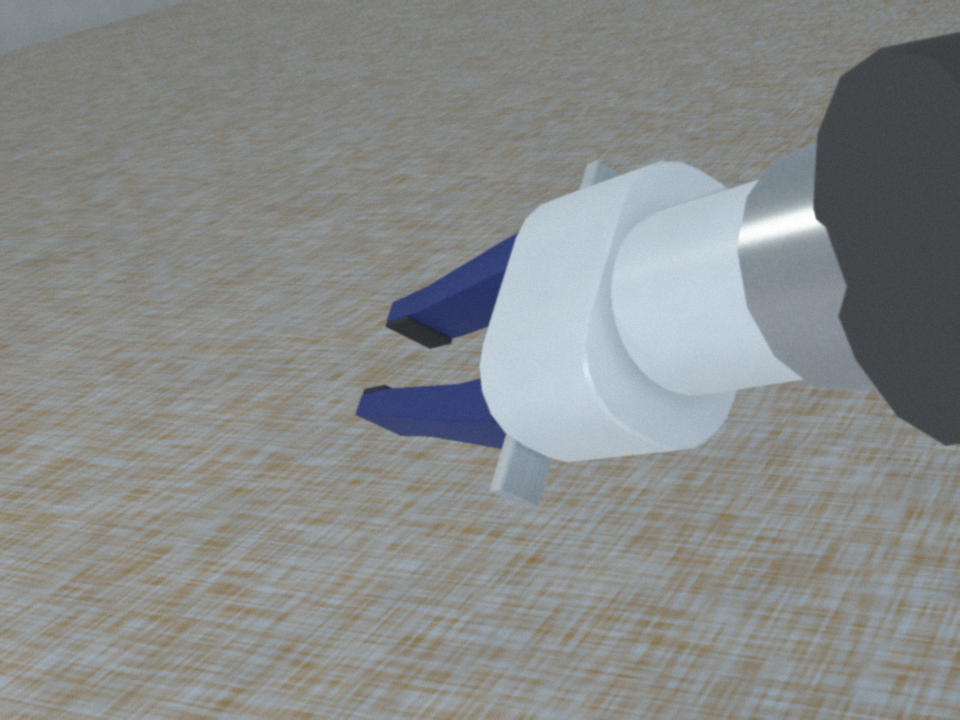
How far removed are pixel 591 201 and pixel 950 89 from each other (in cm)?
15.3

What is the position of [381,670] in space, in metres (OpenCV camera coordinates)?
(-0.060, 0.188, 0.918)

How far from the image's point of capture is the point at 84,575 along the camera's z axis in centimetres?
109.7

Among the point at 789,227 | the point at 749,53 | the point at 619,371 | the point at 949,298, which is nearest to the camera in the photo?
the point at 949,298

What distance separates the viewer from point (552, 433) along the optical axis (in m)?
0.404

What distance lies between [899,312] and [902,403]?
1.9cm

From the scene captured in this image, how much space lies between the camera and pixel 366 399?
506 millimetres

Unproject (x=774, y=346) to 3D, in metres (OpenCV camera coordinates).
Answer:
(0.065, -0.003, 0.334)

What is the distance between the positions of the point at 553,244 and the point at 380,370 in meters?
1.014

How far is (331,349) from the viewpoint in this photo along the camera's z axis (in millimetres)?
1490

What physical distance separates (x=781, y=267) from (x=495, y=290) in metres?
0.161

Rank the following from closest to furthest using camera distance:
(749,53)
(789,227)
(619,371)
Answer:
(789,227) < (619,371) < (749,53)

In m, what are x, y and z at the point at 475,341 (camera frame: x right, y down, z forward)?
(-0.004, -0.018, 1.453)

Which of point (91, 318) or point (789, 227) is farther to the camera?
point (91, 318)

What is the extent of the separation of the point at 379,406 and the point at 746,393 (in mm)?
786

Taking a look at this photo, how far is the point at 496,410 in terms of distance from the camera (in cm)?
41.3

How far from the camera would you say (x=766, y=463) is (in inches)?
43.78

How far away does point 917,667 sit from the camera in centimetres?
84.2

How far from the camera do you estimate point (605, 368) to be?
379 millimetres

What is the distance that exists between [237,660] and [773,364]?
671 mm

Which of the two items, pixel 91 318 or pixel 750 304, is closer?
pixel 750 304

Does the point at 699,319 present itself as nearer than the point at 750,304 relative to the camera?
No

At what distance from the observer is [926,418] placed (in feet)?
0.951
